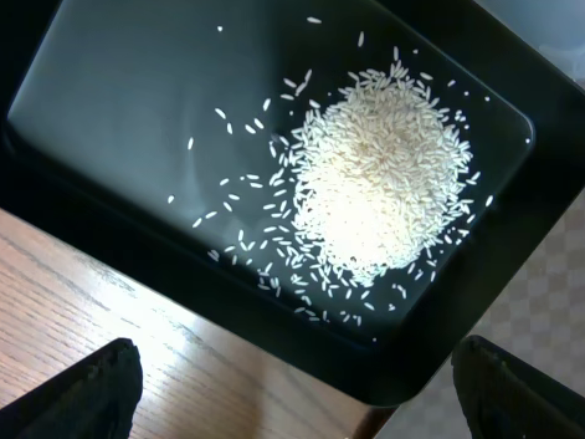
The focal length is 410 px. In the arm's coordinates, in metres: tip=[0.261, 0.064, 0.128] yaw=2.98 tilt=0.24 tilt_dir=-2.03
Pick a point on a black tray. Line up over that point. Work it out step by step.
Black tray: pixel (124, 82)
Spot straight below the gripper: (275, 222)
Error right in the image ≈ -0.077 m
Error up in the image ≈ 0.073 m
Image right, in the arm's axes = (cos(yaw), sin(yaw)) = (cos(2.98), sin(2.98)) = (-0.987, 0.161)
Image up, in the arm's axes = (-sin(yaw), cos(yaw)) = (-0.161, -0.987)
Move = error right * image right + error up * image up = -0.077 * (-0.987, 0.161) + 0.073 * (-0.161, -0.987) = (0.064, -0.084) m
New position = tip + move = (0.261, 0.064) + (0.064, -0.084) = (0.325, -0.020) m
Length of the move = sqrt(0.064^2 + (-0.084)^2) = 0.106 m
Lined up to begin with (within 0.02 m)? 0.106 >= 0.02, so no
